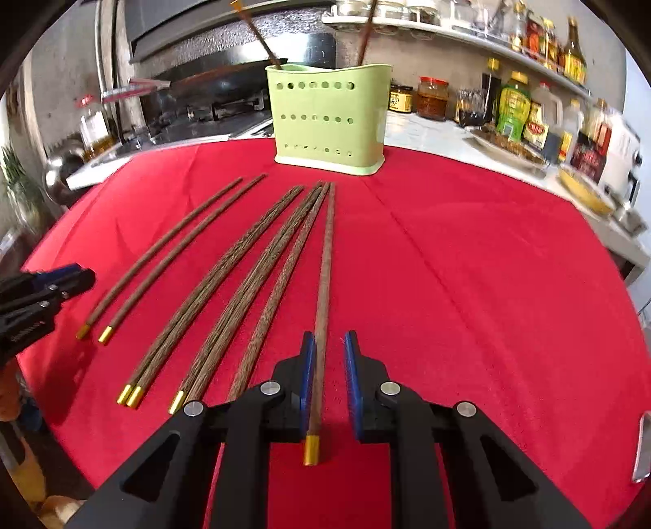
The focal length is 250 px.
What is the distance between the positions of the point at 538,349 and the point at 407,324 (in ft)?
0.352

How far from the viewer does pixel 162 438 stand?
48 millimetres

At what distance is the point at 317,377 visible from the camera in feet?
0.420

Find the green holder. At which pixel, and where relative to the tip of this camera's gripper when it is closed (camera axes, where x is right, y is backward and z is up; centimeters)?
(329, 118), offset (0.0, -11.2, 21.6)

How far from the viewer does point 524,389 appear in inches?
4.39

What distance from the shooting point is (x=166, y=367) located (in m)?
0.126

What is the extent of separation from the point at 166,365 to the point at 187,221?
6.04 inches

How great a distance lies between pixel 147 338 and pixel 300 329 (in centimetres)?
11.1

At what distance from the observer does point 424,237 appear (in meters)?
0.203

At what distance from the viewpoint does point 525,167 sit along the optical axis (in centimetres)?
35.3

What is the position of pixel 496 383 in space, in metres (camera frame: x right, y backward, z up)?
(0.102, -0.118, -0.064)

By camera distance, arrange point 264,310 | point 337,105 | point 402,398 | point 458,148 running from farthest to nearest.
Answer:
point 458,148
point 337,105
point 264,310
point 402,398

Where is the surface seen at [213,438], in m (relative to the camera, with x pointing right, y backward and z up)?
(-0.036, -0.061, -0.051)

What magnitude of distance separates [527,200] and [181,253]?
435mm

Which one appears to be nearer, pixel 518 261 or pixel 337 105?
pixel 518 261

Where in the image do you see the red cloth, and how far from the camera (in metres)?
(488,285), 0.167 metres

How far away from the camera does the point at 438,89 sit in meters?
0.493

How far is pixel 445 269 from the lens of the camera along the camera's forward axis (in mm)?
179
